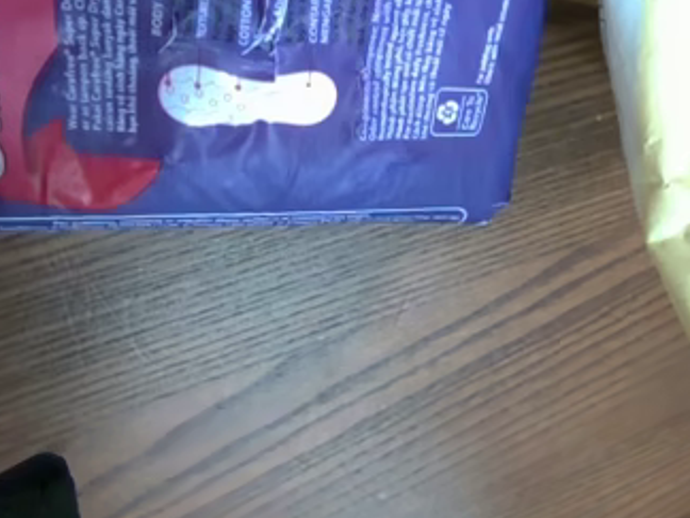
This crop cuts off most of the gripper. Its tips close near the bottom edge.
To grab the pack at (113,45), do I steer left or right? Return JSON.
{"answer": "left"}
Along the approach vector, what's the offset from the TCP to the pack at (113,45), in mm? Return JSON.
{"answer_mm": 39}
